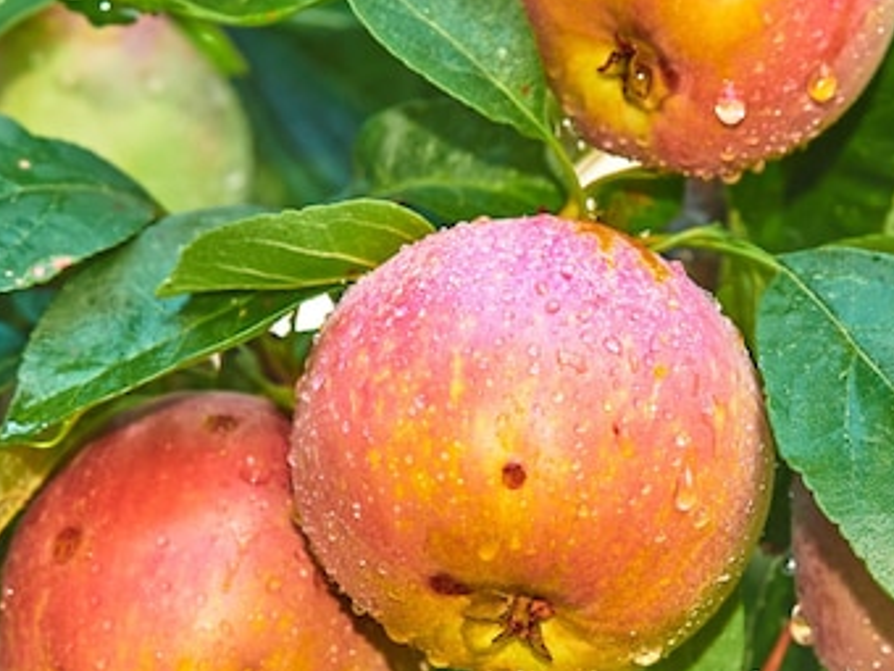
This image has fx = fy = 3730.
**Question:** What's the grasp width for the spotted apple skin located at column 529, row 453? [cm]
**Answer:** 6.6 cm

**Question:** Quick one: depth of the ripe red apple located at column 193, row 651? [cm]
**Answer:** 53.4 cm

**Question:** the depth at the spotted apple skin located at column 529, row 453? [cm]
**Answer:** 49.8 cm

